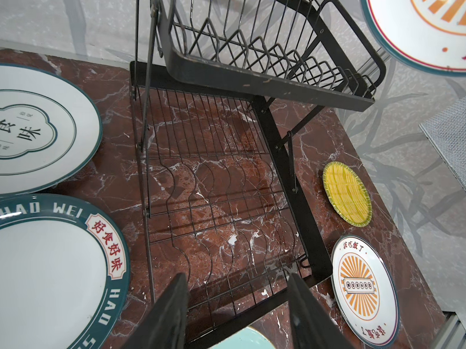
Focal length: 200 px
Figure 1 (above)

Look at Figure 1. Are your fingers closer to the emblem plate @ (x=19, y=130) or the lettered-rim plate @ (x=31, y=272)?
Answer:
Of the lettered-rim plate @ (x=31, y=272) and the emblem plate @ (x=19, y=130), the fingertips are closer to the lettered-rim plate.
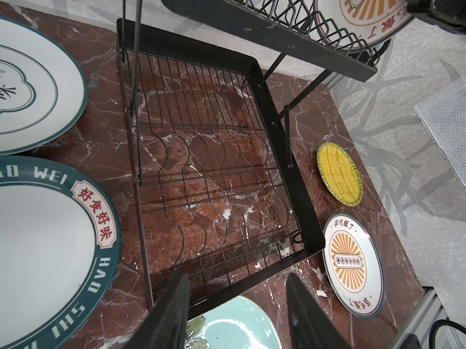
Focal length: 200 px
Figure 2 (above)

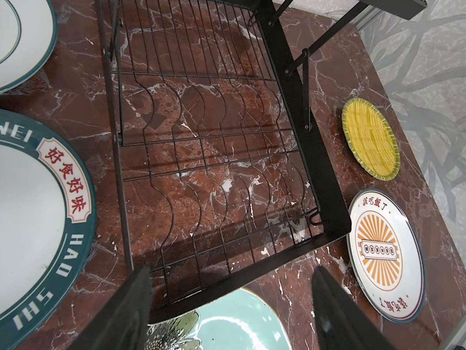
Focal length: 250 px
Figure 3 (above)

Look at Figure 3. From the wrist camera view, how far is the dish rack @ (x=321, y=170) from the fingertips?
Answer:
The straight-line distance between the gripper tips and the dish rack @ (x=321, y=170) is 315 millimeters.
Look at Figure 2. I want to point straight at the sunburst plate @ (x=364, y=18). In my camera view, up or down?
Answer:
To point right at the sunburst plate @ (x=364, y=18), the image-frame shift for the gripper is up.
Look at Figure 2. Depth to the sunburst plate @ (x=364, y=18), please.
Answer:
The camera is separated from the sunburst plate @ (x=364, y=18) by 237 millimeters.
